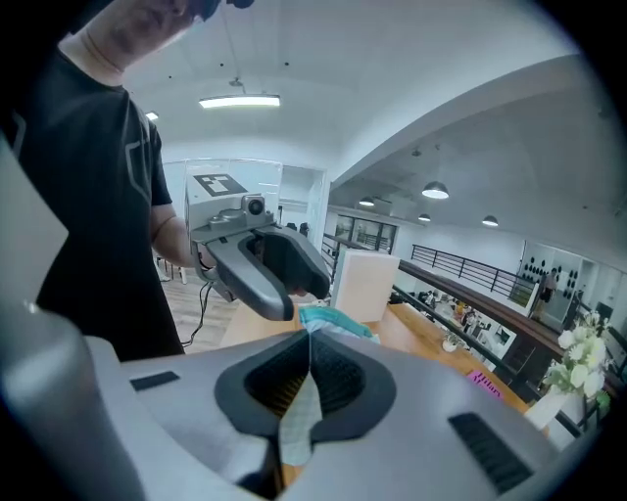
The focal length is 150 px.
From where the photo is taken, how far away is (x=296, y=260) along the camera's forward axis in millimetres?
157

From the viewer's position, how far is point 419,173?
11.025 feet

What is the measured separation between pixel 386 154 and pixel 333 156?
168.2 centimetres

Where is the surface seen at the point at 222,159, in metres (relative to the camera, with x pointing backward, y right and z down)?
(-2.470, -1.878, -2.012)

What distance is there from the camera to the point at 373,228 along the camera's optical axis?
21.074 feet

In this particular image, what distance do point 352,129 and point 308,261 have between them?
9.685 feet

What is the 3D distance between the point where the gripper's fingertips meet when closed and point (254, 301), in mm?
41

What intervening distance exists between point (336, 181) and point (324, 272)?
313.1 cm

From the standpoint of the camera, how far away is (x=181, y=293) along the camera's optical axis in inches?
71.45

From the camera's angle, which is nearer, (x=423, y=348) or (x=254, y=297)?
(x=254, y=297)

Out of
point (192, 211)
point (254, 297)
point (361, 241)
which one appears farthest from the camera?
point (361, 241)

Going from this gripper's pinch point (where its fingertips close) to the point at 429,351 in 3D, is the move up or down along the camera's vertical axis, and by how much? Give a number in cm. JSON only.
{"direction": "down", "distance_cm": 33.5}

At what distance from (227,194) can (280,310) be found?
140 mm

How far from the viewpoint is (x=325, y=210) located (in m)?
3.056

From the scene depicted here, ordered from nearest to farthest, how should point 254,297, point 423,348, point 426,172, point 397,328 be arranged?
point 254,297, point 423,348, point 397,328, point 426,172

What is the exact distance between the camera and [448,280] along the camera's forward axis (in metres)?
0.687

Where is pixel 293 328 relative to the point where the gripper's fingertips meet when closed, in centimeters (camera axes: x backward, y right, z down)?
(-46.4, -7.4, 24.3)

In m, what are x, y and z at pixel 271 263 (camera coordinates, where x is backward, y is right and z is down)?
(-0.174, -0.050, 0.009)

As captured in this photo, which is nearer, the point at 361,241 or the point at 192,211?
the point at 192,211

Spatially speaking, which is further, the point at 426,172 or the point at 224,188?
the point at 426,172

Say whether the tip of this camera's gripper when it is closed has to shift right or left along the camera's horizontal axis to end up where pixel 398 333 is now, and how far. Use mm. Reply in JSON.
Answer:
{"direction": "right", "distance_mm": 393}

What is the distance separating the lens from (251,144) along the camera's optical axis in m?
2.476

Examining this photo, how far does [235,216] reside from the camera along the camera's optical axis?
14.7 centimetres

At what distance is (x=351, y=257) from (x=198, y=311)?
2025 mm

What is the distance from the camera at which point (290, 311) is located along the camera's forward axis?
9.7 cm

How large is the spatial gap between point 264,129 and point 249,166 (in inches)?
33.69

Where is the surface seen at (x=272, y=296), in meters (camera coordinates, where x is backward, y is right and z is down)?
(-0.096, -0.027, 0.027)
